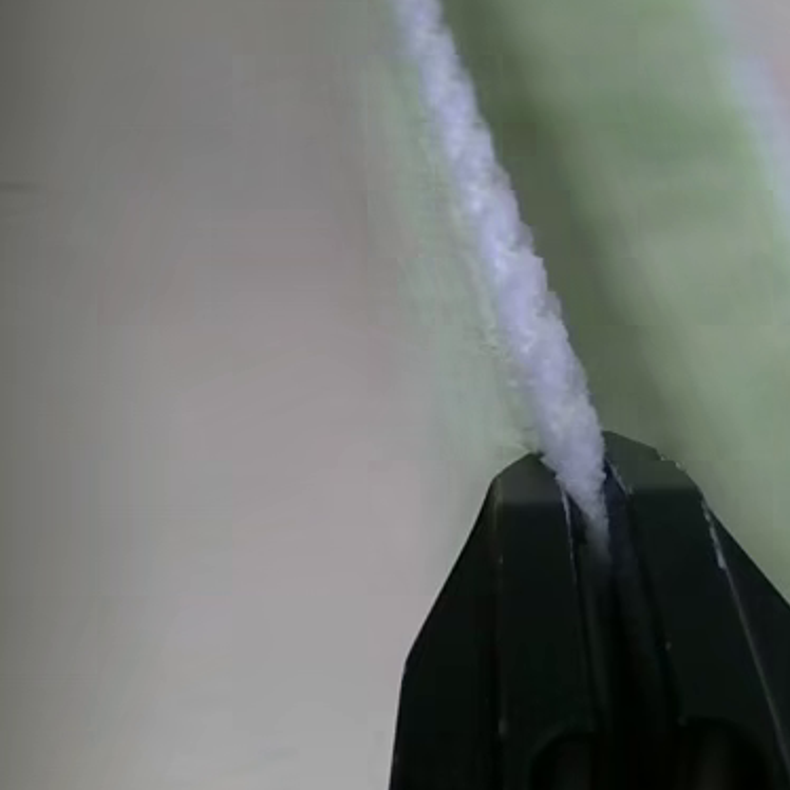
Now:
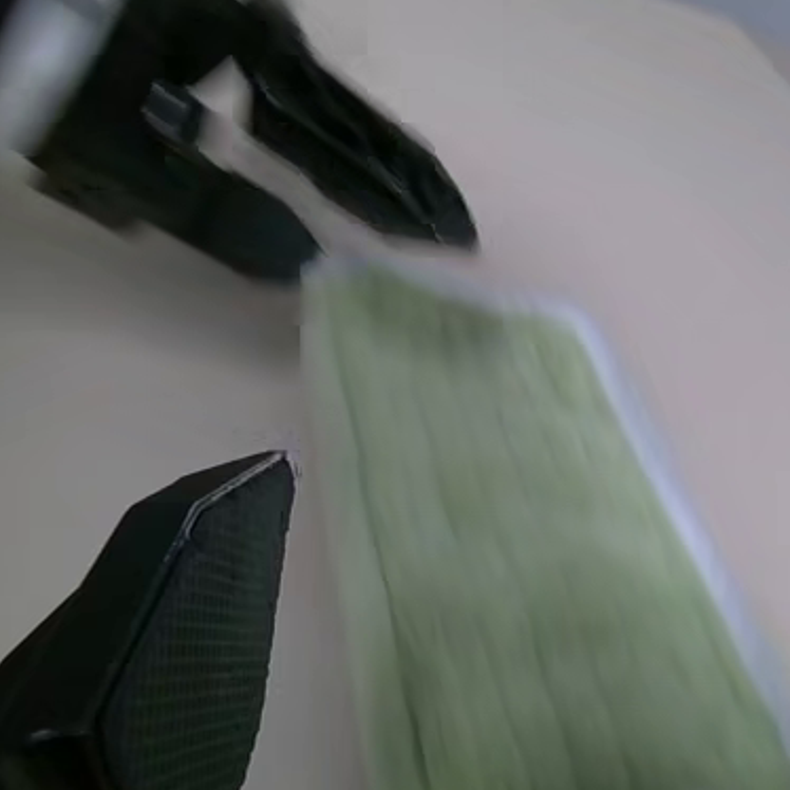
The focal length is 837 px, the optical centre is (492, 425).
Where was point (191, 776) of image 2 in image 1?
on the gripper
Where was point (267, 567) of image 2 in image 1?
on the gripper
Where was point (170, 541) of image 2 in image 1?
on the gripper
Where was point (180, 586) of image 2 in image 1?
on the gripper
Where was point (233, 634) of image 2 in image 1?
on the gripper
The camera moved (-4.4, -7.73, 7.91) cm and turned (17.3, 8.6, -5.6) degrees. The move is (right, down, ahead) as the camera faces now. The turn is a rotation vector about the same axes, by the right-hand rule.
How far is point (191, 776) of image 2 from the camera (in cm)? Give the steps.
In image 1: it moves with the camera, so can't triangulate
Estimated depth ≈ 6.9 cm
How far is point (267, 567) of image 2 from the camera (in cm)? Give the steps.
In image 1: it moves with the camera, so can't triangulate
Estimated depth ≈ 9.2 cm
